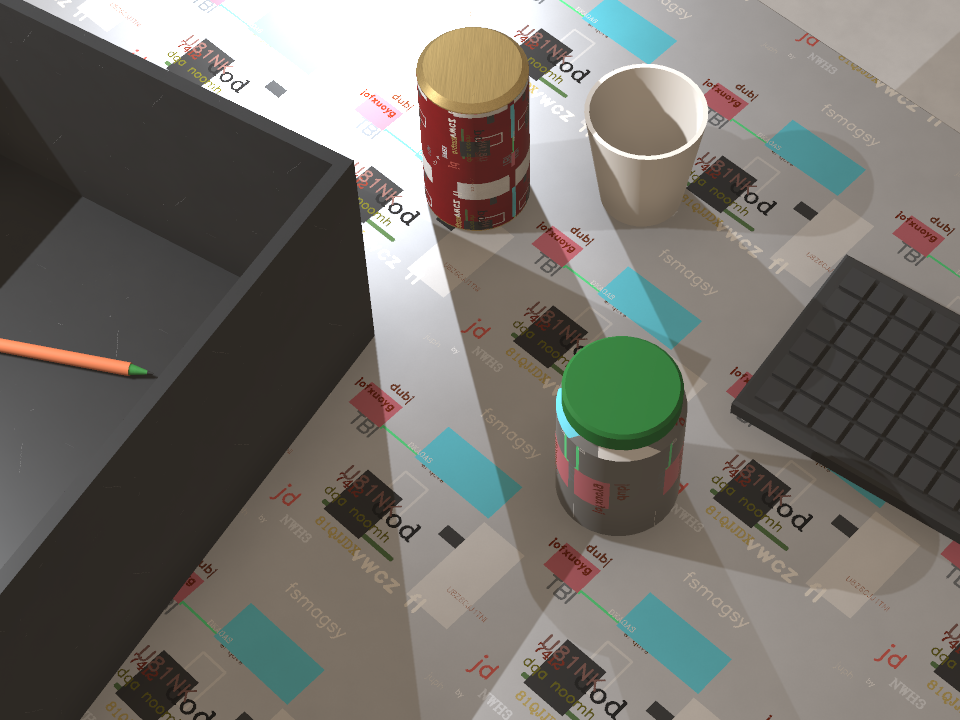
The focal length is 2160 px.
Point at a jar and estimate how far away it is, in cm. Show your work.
Position in the image: (620, 435)
Edge pixels: (556, 434), (684, 437)
Span in pixels = √((684 − 556)² + (437 − 434)²) = 128 px
Real span ≈ 6.9 cm
Depth = focal length × real span / span in pixels = 2160 × 6.9 / 128 = 116.4 cm
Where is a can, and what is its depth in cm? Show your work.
Position in the image: (474, 127)
Edge pixels: (420, 130), (529, 127)
Span in pixels = √((529 − 420)² + (130 − 127)²) = 109 px
Real span ≈ 6.5 cm
Depth = focal length × real span / span in pixels = 2160 × 6.5 / 109 = 128.8 cm
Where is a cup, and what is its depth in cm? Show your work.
Position in the image: (644, 127)
Edge pixels: (612, 216), (660, 66)
Span in pixels = √((660 − 612)² + (216 − 66)²) = 157 px
Real span ≈ 9.7 cm
Depth = focal length × real span / span in pixels = 2160 × 9.7 / 157 = 133.5 cm
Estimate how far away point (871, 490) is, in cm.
122.8
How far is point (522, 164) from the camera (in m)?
1.306
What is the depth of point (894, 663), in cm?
117.5
